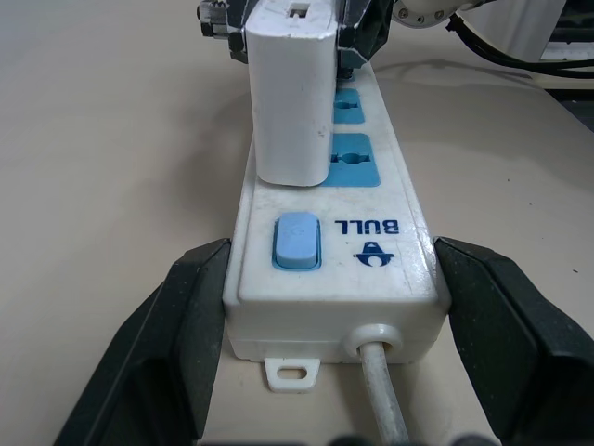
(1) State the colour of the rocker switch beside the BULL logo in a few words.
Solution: Light blue
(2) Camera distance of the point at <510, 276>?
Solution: About 73 millimetres
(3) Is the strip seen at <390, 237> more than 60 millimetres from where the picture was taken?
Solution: Yes
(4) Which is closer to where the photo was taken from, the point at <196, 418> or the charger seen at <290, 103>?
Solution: The point at <196, 418>
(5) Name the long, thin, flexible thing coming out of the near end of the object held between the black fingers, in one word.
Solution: Cable
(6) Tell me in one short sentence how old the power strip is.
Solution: I can't tell the power strip's age from this photo.
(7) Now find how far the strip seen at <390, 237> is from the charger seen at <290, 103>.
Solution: About 46 millimetres
